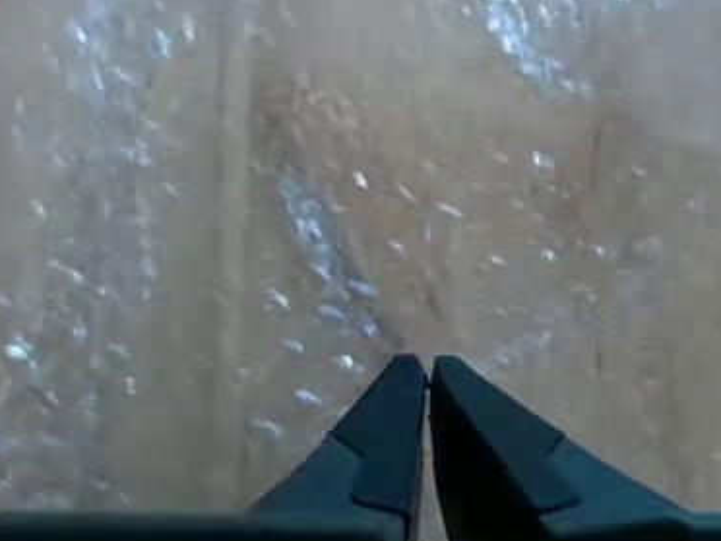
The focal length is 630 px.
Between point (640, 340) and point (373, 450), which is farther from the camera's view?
point (640, 340)

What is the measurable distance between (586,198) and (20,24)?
4.89 inches

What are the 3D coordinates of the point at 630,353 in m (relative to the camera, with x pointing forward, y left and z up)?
(0.131, -0.058, -0.018)

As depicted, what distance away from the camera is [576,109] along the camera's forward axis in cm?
14.9

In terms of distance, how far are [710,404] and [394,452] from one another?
9.4 centimetres

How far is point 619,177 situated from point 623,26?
0.146ft

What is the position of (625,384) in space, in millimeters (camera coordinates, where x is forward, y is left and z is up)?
(129, -56, -24)

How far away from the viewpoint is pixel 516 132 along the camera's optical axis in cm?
14.3

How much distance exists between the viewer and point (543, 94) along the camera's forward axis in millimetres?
148

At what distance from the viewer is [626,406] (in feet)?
0.418

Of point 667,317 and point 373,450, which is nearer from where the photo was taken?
point 373,450

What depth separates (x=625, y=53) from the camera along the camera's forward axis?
0.157 meters

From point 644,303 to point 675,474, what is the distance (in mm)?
36

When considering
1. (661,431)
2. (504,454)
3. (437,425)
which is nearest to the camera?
(504,454)

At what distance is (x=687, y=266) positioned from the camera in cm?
14.1

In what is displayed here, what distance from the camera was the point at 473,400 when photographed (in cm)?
8.5

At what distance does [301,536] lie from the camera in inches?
1.37

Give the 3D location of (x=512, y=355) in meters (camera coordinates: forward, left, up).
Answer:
(0.126, -0.031, -0.017)

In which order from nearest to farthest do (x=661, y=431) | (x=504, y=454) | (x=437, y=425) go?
1. (x=504, y=454)
2. (x=437, y=425)
3. (x=661, y=431)

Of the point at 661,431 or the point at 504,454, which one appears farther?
the point at 661,431

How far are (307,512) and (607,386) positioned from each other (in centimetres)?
9.0

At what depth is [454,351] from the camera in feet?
0.407

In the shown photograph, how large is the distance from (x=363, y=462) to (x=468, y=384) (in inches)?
1.12
